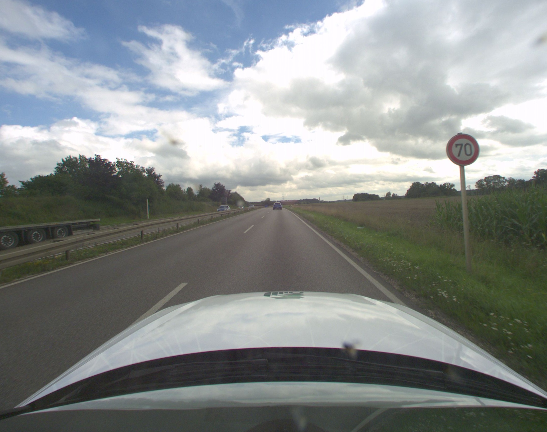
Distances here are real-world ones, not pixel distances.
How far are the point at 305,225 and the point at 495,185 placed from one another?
934 cm

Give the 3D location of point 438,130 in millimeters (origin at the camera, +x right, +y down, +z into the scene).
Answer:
(3216, -1648, 4558)

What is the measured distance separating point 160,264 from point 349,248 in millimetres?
5520

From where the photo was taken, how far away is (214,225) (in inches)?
698

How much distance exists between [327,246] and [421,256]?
3181 millimetres

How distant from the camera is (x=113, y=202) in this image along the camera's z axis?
4057 centimetres

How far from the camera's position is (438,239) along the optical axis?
867 centimetres

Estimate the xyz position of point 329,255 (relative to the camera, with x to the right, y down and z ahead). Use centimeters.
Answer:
(160, 109, 695)

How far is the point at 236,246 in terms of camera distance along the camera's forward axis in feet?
28.2

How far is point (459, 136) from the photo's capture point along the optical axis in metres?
4.46

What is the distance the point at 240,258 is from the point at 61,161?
5350cm

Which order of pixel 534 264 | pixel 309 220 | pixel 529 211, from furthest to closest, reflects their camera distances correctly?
pixel 309 220 → pixel 529 211 → pixel 534 264

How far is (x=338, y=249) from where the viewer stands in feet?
25.3

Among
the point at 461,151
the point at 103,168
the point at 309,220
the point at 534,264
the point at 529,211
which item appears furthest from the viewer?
the point at 103,168

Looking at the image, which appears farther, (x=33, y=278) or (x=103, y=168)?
(x=103, y=168)

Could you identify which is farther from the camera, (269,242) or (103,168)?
(103,168)

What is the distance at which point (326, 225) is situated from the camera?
13.6 meters

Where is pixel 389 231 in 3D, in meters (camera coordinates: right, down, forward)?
(5.58, 0.71, 11.65)

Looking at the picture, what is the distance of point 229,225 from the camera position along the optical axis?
16850 millimetres

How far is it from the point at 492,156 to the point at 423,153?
1086mm

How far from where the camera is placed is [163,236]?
41.1 feet

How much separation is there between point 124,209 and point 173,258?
128ft

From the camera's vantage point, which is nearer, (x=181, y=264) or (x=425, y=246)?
(x=181, y=264)
